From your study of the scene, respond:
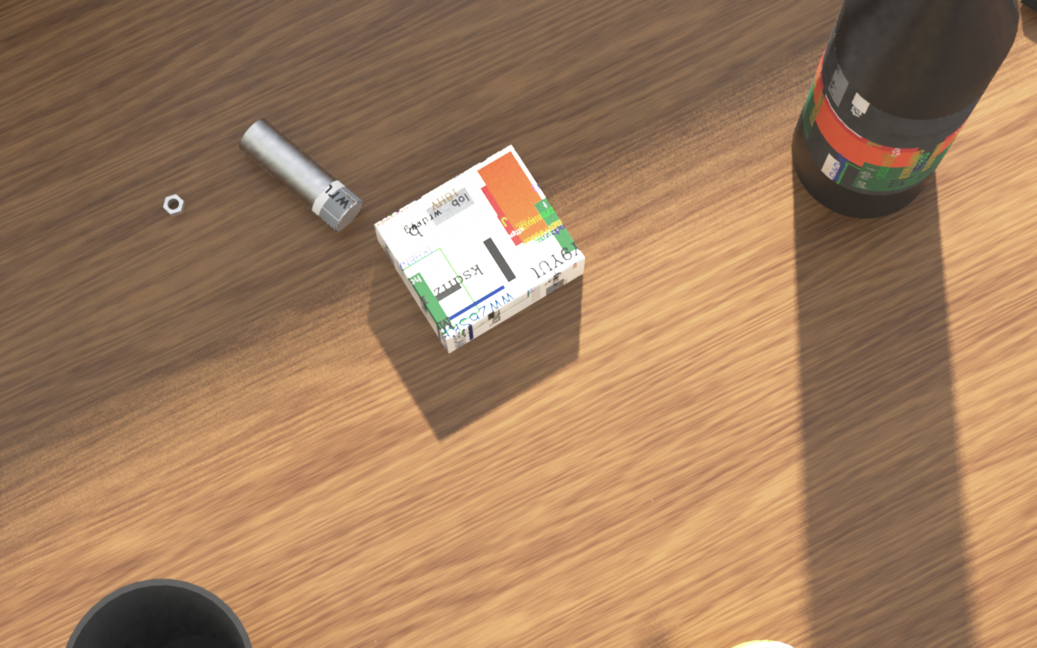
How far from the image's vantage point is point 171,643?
0.970 metres

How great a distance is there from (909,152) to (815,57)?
0.142m

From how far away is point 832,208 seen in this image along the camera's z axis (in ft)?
3.366

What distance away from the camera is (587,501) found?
99.1 centimetres

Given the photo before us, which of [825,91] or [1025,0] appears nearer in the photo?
[825,91]

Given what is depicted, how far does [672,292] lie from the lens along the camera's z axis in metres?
1.018

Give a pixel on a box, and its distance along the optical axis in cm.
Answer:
[480, 249], 99.4 cm

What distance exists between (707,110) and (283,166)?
0.229m

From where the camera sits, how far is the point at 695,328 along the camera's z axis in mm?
1014

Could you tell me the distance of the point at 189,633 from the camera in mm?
968

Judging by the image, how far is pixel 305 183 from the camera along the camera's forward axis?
1.013 m

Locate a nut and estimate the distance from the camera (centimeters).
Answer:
(171,200), 102.9 centimeters

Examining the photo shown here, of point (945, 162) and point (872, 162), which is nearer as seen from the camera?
point (872, 162)

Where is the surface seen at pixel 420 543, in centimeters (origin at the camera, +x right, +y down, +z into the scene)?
(-5.0, 11.2, 98.6)

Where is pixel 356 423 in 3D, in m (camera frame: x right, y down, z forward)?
(-0.083, 0.051, 1.002)

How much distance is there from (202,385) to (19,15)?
23.4 centimetres

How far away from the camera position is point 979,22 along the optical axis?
819 millimetres

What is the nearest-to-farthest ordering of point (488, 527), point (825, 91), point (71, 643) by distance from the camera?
point (71, 643) < point (825, 91) < point (488, 527)

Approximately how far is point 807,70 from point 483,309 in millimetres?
226
